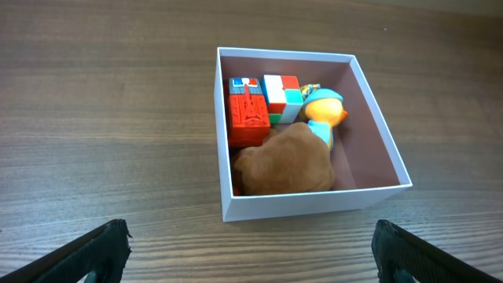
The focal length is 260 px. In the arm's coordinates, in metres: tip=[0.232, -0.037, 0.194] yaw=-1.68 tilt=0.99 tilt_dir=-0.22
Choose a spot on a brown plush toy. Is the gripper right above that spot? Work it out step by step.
Brown plush toy: at (281, 167)
Spot straight below the gripper: (218, 269)
Error right in the image: about 0.053 m
Error up in the image: about 0.088 m
Image right, in the arm's axes = (cos(yaw), sin(yaw)) = (cos(-1.68), sin(-1.68)) = (-0.109, -0.994)
Image up, in the arm's axes = (-sin(yaw), cos(yaw)) = (0.994, -0.109)
Move = error right * image right + error up * image up = 0.053 * (-0.109, -0.994) + 0.088 * (0.994, -0.109) = (0.082, -0.062) m
New position = tip + move = (0.232, -0.037) + (0.082, -0.062) = (0.314, -0.099) m
Length of the move = sqrt(0.082^2 + (-0.062)^2) = 0.103 m
Lined up (within 0.02 m)? 0.103 >= 0.02, so no
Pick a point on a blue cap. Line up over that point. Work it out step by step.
Blue cap: at (322, 93)
Spot straight below the gripper: (218, 269)
Error right in the image: about 0.117 m
Error up in the image: about 0.205 m
Image right, in the arm's axes = (cos(yaw), sin(yaw)) = (cos(-1.68), sin(-1.68)) = (-0.109, -0.994)
Image up, in the arm's axes = (-sin(yaw), cos(yaw)) = (0.994, -0.109)
Move = error right * image right + error up * image up = 0.117 * (-0.109, -0.994) + 0.205 * (0.994, -0.109) = (0.191, -0.139) m
New position = tip + move = (0.232, -0.037) + (0.191, -0.139) = (0.423, -0.176) m
Length of the move = sqrt(0.191^2 + (-0.139)^2) = 0.236 m
Lined up before moving (within 0.02 m)? 0.236 >= 0.02, so no
